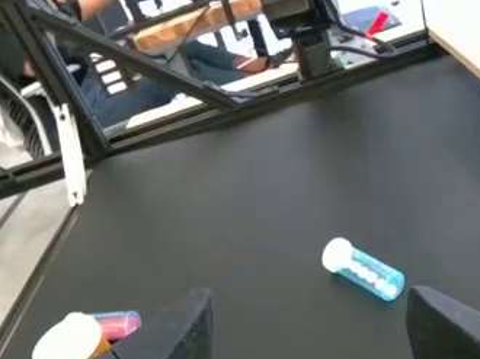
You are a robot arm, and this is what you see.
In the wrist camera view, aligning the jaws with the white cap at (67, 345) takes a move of 152 millimetres left and 126 millimetres down.
